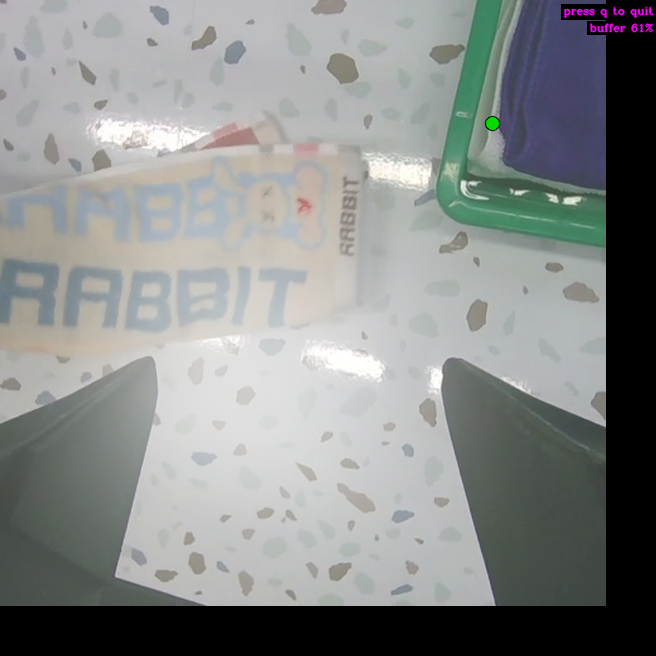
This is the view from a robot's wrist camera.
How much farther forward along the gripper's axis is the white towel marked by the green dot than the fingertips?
152 millimeters
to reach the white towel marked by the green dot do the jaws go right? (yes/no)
yes
